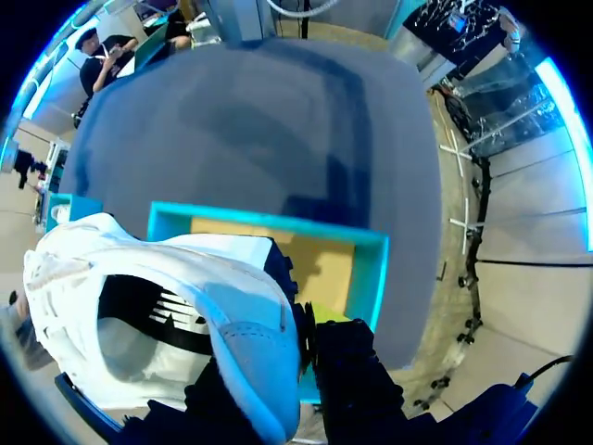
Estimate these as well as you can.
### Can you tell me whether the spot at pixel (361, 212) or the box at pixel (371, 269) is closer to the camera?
box at pixel (371, 269)

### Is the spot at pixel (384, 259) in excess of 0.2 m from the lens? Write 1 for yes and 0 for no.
1

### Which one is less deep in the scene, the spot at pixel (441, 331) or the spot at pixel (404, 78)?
spot at pixel (404, 78)

